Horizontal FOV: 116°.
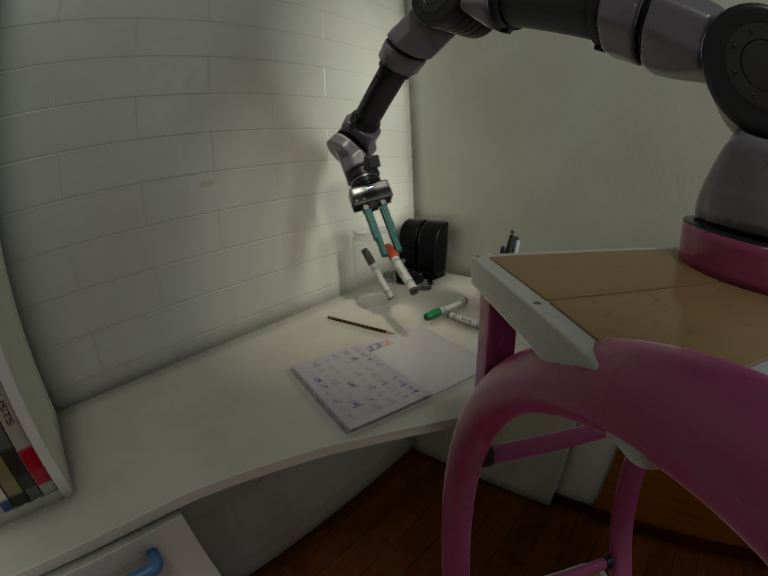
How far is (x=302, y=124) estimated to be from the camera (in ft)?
2.61

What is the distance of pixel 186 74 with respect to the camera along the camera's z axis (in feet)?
1.85

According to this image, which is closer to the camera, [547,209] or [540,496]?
[547,209]

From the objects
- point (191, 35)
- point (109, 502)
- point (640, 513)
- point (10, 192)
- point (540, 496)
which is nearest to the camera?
point (109, 502)

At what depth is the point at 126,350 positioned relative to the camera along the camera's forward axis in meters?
0.58

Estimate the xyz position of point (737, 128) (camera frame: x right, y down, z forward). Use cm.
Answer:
(31.7, -14.3, 21.4)

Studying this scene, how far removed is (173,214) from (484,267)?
22.65 inches

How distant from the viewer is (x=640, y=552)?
2.625 ft

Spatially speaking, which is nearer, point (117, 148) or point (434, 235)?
point (117, 148)

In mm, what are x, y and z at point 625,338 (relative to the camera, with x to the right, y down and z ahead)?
(122, 25, 164)

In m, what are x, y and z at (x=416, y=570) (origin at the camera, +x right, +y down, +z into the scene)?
(0.096, 0.832, 0.905)

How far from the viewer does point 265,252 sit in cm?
79.2

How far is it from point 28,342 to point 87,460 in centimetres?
23.4

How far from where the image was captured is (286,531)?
0.97 m

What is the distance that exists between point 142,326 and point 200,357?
13.4 centimetres

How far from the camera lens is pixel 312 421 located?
502 mm

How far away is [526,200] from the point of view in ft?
3.05

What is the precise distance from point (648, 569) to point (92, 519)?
1.36m

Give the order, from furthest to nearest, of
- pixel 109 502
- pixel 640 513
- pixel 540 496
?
pixel 540 496
pixel 640 513
pixel 109 502

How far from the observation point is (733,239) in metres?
0.21

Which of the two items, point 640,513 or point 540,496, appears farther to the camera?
point 540,496

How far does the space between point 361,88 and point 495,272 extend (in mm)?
819

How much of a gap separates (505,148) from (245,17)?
709mm
